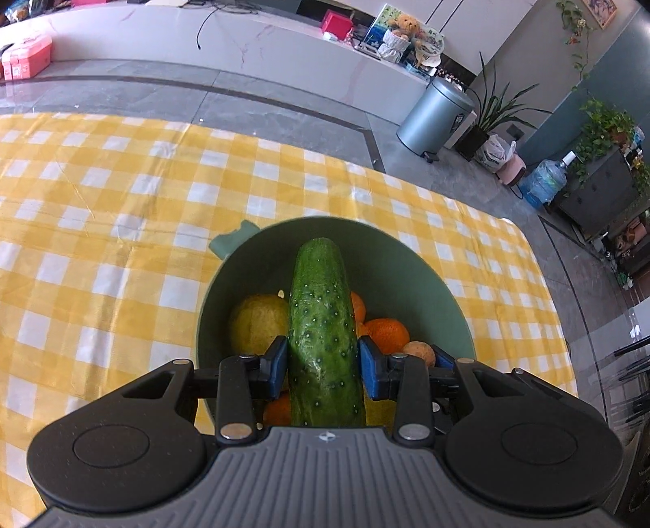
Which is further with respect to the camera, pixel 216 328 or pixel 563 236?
pixel 563 236

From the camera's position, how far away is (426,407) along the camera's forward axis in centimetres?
7.0

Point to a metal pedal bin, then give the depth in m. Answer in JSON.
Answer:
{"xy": [437, 116], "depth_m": 1.254}

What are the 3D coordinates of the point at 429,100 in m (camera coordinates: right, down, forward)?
(0.500, -0.831, 1.247)

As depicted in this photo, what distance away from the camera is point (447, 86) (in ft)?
3.876

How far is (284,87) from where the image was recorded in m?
1.300

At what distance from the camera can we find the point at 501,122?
150.9 centimetres

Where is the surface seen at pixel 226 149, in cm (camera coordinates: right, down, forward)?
(-11.9, -14.6, 32.7)

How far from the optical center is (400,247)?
0.773 feet

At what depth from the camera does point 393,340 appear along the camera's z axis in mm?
228

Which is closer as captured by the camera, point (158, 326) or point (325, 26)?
point (158, 326)

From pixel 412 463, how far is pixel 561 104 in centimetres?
264.4

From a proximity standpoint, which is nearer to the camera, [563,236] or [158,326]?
[158,326]

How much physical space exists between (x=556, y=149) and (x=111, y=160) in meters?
2.893

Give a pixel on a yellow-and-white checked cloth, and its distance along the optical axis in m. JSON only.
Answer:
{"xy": [102, 228], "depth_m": 0.218}

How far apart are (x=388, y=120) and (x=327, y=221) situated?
61.86 inches

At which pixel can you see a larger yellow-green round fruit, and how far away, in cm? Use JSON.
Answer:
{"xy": [260, 325], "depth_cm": 17.7}

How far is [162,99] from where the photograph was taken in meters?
0.937

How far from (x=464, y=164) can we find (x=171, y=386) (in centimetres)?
200.5

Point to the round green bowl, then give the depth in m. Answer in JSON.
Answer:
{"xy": [427, 276], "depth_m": 0.237}

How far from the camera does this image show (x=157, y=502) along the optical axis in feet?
0.116
